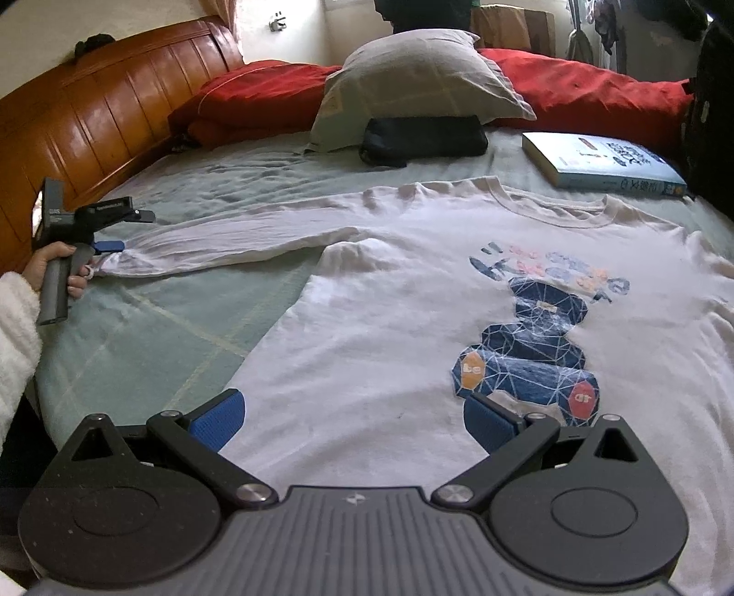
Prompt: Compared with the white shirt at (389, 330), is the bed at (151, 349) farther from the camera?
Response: Yes

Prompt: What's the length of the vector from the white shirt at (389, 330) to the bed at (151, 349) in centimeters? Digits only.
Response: 22.9

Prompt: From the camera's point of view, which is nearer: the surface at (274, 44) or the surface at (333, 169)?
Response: surface at (333, 169)

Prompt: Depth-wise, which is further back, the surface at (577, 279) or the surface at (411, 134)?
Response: surface at (411, 134)

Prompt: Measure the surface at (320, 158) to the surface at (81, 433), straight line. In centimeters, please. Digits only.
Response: 61.8

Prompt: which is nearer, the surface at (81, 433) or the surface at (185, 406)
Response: surface at (81, 433)

